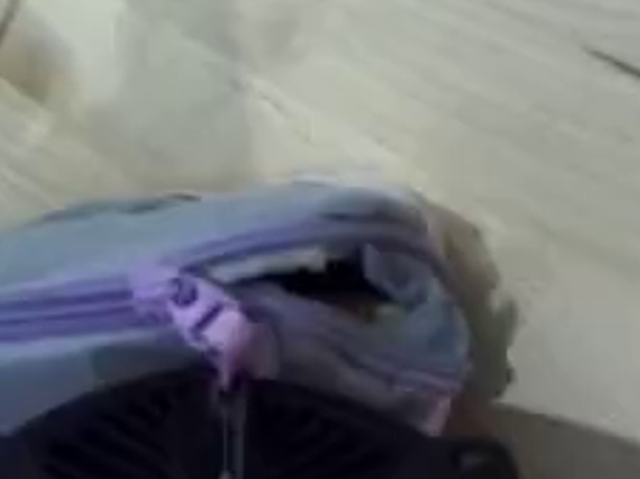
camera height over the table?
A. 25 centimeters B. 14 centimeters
A
